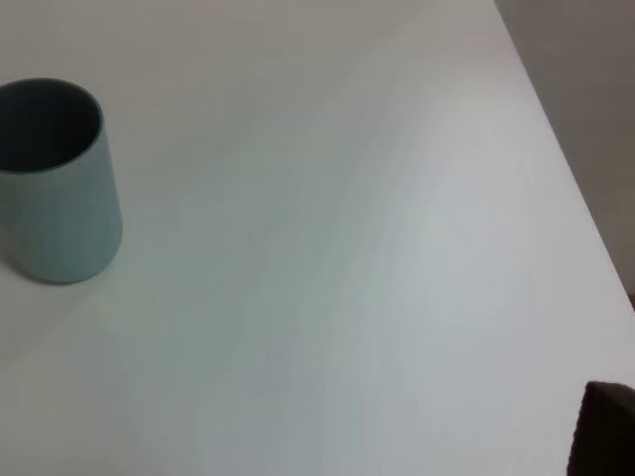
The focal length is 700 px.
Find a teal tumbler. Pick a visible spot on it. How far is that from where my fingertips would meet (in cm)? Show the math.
Where the fingertips would meet: pixel (288, 462), depth ~ 12.0 cm
Teal tumbler: pixel (42, 180), depth ~ 31.1 cm
Ahead = object depth - fingertip depth = 31.1 - 12.0 = 19.1 cm
Right of the fingertips ~ -10.1 cm
Down from the fingertips ~ -7.6 cm
Total distance = sqrt(ahead**2 + right**2 + down**2) = sqrt(19.1**2 + (-10.1)**2 + (-7.6)**2) = 22.9 cm
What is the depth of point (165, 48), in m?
0.542
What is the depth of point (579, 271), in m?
0.414
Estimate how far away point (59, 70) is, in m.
0.521
